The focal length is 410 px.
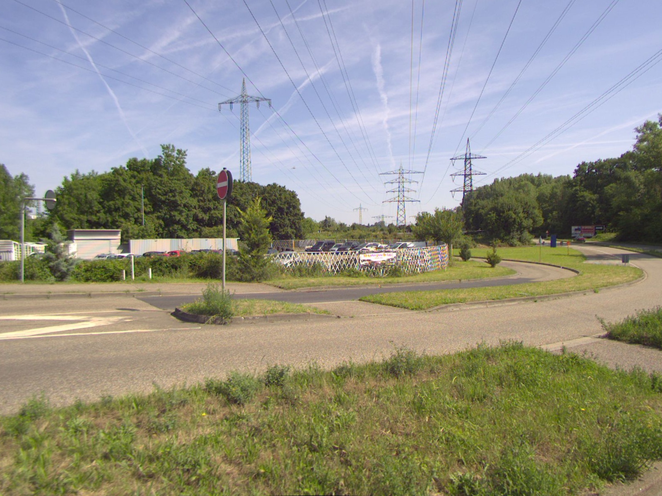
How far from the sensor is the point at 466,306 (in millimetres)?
11874

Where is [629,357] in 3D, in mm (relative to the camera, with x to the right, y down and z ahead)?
(4450, 1578, 6212)

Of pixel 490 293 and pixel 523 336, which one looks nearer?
pixel 523 336

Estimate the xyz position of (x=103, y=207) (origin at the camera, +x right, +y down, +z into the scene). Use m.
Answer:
(-40.06, -6.79, 70.49)

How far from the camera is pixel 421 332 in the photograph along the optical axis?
739cm

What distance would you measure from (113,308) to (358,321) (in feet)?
17.9

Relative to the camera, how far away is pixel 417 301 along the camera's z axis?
37.8 ft

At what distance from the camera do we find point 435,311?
10.4m

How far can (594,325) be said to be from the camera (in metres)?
8.67

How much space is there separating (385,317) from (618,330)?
4.31 m

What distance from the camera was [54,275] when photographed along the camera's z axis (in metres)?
14.9

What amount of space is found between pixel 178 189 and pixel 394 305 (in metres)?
73.2

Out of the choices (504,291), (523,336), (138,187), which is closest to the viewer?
(523,336)

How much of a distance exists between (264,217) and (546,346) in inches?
584

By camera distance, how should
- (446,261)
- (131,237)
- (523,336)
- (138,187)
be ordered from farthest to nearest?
(138,187)
(131,237)
(446,261)
(523,336)

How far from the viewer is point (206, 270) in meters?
20.0

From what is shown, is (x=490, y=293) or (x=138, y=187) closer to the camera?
(x=490, y=293)

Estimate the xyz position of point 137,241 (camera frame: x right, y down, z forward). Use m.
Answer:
(-24.78, -0.85, 51.53)

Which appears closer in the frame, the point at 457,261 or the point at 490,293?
the point at 490,293

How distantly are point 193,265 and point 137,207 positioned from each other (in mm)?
59240

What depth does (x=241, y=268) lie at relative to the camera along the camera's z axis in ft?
61.4

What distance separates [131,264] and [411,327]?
15251 mm

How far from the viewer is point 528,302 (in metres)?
13.3
